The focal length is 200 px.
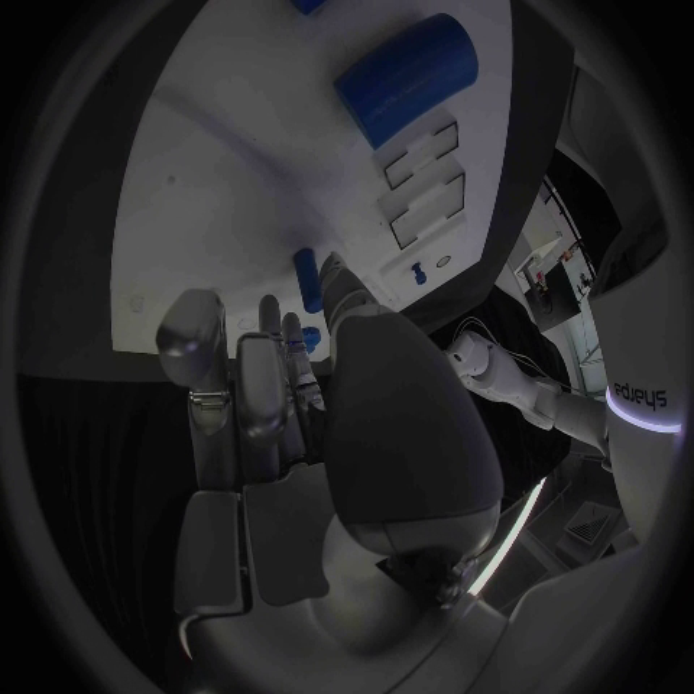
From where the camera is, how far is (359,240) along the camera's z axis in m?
0.165

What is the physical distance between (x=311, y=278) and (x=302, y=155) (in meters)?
0.063

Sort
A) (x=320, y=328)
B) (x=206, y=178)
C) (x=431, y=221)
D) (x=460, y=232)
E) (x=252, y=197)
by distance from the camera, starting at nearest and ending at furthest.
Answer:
(x=206, y=178) → (x=252, y=197) → (x=431, y=221) → (x=460, y=232) → (x=320, y=328)

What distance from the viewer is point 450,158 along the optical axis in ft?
0.316

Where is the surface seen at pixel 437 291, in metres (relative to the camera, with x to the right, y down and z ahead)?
(0.187, -0.086, 0.349)

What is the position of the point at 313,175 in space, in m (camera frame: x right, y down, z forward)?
(-0.017, -0.082, 0.099)

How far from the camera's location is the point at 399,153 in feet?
0.304

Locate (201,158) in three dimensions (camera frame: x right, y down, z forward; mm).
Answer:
(-62, -67, 57)

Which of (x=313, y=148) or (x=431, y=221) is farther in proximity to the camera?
(x=431, y=221)

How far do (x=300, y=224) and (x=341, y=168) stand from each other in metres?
0.039

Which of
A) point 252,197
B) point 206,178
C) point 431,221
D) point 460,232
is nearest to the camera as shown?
point 206,178

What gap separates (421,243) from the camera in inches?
7.61

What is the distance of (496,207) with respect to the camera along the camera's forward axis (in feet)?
0.564

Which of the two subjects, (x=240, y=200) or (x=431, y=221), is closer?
(x=240, y=200)

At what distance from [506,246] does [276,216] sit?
41.1 cm

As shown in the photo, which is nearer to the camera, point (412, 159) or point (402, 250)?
point (412, 159)

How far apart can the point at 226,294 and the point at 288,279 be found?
0.052m

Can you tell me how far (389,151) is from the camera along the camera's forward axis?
0.092 metres

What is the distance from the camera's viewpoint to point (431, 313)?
47.3cm

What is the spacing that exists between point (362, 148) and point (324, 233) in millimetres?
53

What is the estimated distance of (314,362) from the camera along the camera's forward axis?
0.438 meters

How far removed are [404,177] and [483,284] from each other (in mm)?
467

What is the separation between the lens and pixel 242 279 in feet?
0.431
